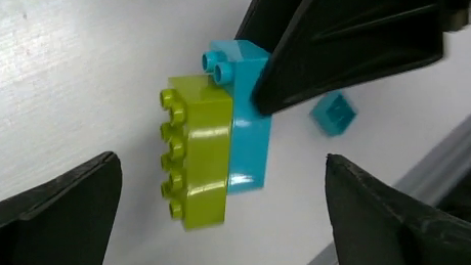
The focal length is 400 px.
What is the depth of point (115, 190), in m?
0.14
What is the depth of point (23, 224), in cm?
8.3
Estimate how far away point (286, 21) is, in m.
0.20
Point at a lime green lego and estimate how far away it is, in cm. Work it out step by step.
Position in the image: (197, 131)
Opposite edges: (196, 76), (199, 227)
Apparent size = sqrt((199 - 196)^2 + (227 - 76)^2) = 151 px
Real size ≈ 6.7 cm
Depth = focal length * real size / apparent size = 400 * 6.7 / 151 = 17.7 cm
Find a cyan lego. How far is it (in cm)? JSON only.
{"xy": [236, 62], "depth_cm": 16.1}
